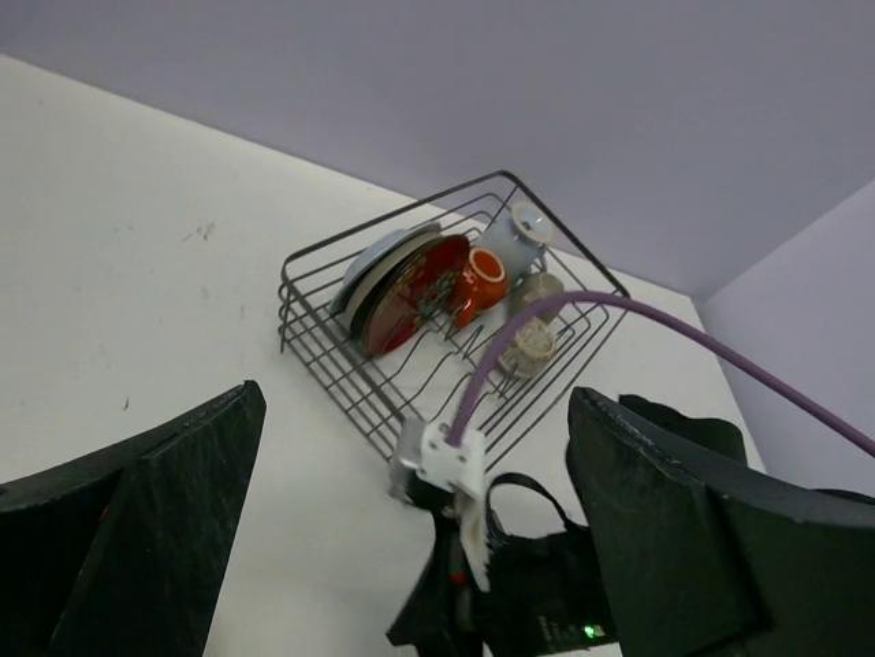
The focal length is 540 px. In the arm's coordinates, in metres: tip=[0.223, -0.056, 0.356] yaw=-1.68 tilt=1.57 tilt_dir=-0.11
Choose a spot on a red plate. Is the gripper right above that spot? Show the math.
Red plate: pixel (420, 288)
Where the gripper would land: (199, 620)
Gap right in the picture ≈ 0.124 m
Gap up in the picture ≈ 0.320 m
Picture right, in the arm's axes = (cos(yaw), sin(yaw)) = (cos(-1.68), sin(-1.68)) = (-0.109, -0.994)
Picture up, in the arm's axes = (-sin(yaw), cos(yaw)) = (0.994, -0.109)
Move = gap right × picture right + gap up × picture up = 0.124 × (-0.109, -0.994) + 0.320 × (0.994, -0.109) = (0.305, -0.158) m
Target = tip + move = (0.223, -0.056) + (0.305, -0.158) = (0.528, -0.214) m
Length of the move = √(0.305² + (-0.158)²) = 0.343 m
Lined up (within 0.02 m)? 0.343 ≥ 0.02, so no
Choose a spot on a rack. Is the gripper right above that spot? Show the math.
Rack: pixel (414, 382)
Where the gripper would land: (199, 620)
Gap right in the picture ≈ 0.158 m
Gap up in the picture ≈ 0.255 m
Picture right, in the arm's axes = (cos(yaw), sin(yaw)) = (cos(-1.68), sin(-1.68)) = (-0.109, -0.994)
Picture up, in the arm's axes = (-sin(yaw), cos(yaw)) = (0.994, -0.109)
Move = gap right × picture right + gap up × picture up = 0.158 × (-0.109, -0.994) + 0.255 × (0.994, -0.109) = (0.236, -0.185) m
Target = tip + move = (0.223, -0.056) + (0.236, -0.185) = (0.459, -0.241) m
Length of the move = √(0.236² + (-0.185)²) = 0.300 m
Lined up (within 0.02 m)? 0.300 ≥ 0.02, so no
